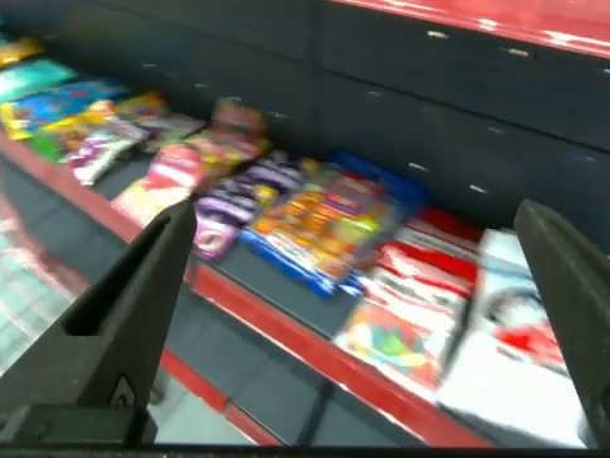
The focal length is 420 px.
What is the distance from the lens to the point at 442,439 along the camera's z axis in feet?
1.458

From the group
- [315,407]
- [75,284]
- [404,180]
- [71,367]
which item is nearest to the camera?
[71,367]

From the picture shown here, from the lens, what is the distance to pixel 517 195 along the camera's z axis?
562mm

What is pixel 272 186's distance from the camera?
2.232 feet

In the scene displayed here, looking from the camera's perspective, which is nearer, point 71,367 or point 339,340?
point 71,367

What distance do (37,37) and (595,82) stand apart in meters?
1.338

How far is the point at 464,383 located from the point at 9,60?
1.305 metres

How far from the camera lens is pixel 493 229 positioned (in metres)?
0.611

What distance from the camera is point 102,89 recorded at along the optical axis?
3.213ft

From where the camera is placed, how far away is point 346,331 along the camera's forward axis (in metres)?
0.500

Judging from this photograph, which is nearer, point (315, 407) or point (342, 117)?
point (342, 117)

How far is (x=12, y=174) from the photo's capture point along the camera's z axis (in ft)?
4.358

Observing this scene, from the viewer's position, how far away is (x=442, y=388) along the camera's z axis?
1.462 ft

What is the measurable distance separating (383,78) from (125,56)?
66.5 centimetres

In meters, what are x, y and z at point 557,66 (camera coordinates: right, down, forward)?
(0.278, -0.178, 0.449)

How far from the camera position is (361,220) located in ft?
1.935

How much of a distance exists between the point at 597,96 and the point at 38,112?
0.968 meters

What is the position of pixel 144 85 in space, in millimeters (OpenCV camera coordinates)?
(-369, -330, 984)

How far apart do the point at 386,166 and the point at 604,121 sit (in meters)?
0.298

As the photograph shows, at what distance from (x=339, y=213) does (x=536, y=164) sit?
0.265 m

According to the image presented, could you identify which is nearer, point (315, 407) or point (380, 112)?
point (380, 112)

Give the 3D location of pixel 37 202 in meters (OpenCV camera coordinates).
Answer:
(-0.794, -0.077, 1.280)

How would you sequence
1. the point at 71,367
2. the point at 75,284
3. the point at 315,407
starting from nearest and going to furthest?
the point at 71,367, the point at 315,407, the point at 75,284
